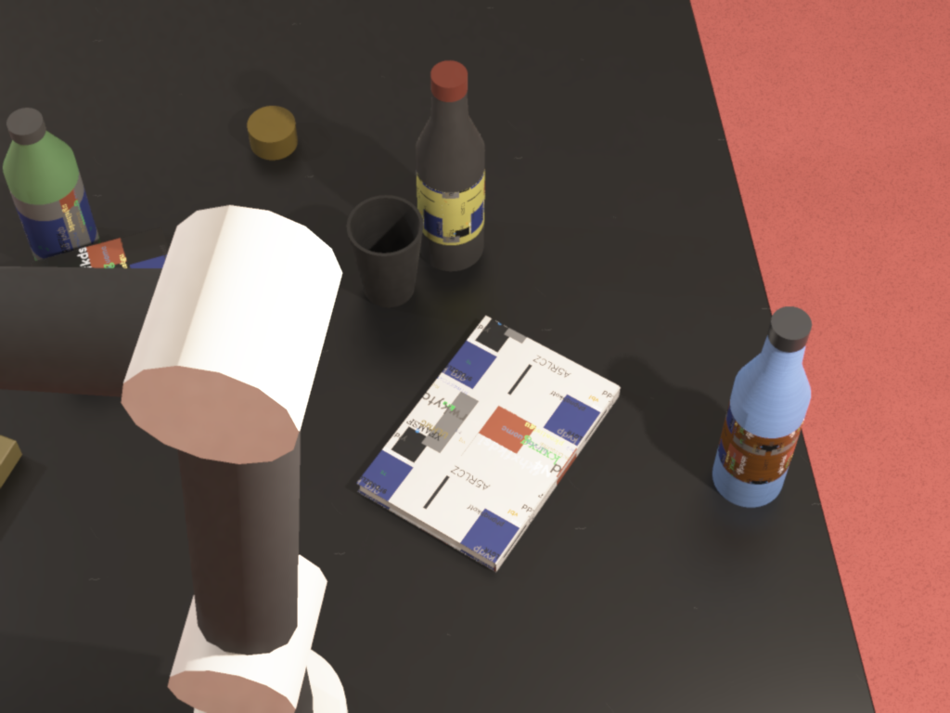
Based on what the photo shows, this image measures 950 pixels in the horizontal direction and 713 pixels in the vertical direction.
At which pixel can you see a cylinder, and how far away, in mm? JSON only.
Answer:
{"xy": [272, 133], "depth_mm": 1597}

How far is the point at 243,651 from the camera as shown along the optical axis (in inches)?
43.04

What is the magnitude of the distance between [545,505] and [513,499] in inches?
1.23

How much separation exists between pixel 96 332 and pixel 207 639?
0.33m

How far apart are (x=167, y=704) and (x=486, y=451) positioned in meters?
0.33

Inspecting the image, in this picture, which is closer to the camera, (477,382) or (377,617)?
(377,617)

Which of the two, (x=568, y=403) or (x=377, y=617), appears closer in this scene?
(x=377, y=617)

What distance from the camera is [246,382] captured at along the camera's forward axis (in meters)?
0.78

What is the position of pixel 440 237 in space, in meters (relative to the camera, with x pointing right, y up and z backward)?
(-0.031, 0.107, -1.500)

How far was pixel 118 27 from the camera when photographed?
170.7cm

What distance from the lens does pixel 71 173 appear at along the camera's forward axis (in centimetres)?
144.3

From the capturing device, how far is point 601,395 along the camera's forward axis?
57.08 inches

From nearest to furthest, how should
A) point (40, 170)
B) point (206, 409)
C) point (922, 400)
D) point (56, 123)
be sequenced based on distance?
point (206, 409), point (40, 170), point (56, 123), point (922, 400)

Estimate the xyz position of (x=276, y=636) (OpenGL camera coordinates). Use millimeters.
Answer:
(-130, -182, -1091)

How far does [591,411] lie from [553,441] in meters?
0.04

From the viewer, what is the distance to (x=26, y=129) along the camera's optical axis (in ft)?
4.58

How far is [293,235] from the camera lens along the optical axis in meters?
0.82

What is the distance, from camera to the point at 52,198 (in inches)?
56.76
